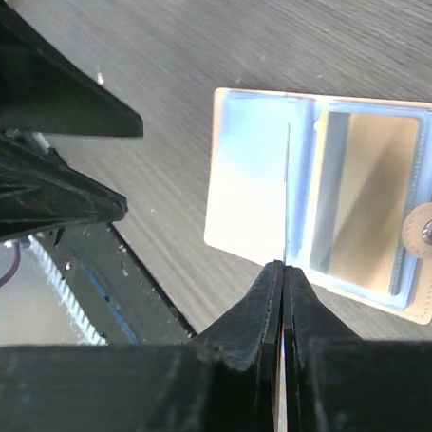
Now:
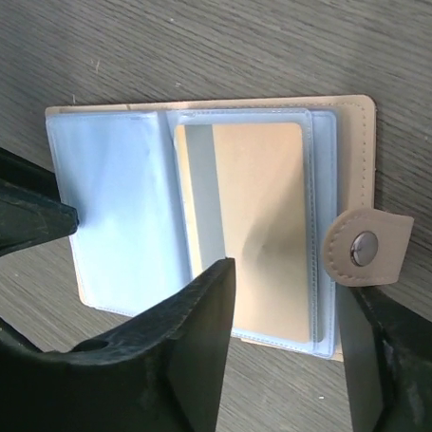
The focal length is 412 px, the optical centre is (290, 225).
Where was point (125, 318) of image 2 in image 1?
[230, 255]
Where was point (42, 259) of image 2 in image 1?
[178, 201]
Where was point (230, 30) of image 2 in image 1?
[368, 42]
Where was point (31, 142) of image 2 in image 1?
[197, 109]
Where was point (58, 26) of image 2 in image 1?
[242, 27]
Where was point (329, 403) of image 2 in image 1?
hidden
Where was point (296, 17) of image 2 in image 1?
[419, 37]
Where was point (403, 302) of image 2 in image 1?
out of view
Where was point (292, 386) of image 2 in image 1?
[353, 329]
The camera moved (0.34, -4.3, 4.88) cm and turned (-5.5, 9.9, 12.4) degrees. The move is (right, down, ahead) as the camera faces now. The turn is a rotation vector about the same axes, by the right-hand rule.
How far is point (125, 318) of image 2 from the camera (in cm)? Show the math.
Match in image 1: (230, 255)
Lens distortion: small
Without the rotation = (230, 255) rotated by (5.5, -9.9, -12.4) degrees = (160, 237)
Parallax in y = 237 - 318 = -81 px
Pixels from centre = 237 - 225 = 12 px
Depth = (focal length * move down - pixels from centre * move ahead) / parallax = (412 * (-4.3) - 12 * 4.88) / (-81) = (-1771.6 - 58.56) / (-81) = -1830.16 / (-81) = 22.6 cm
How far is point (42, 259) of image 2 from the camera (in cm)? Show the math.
Match in image 1: (178, 201)
Lens distortion: small
Without the rotation = (178, 201) rotated by (5.5, -9.9, -12.4) degrees = (89, 193)
Parallax in y = 193 - 259 = -66 px
Pixels from centre = 193 - 225 = -32 px
Depth = (focal length * move down - pixels from centre * move ahead) / parallax = (412 * (-4.3) - (-32) * 4.88) / (-66) = (-1771.6 - (-156.16)) / (-66) = -1615.44 / (-66) = 24.5 cm
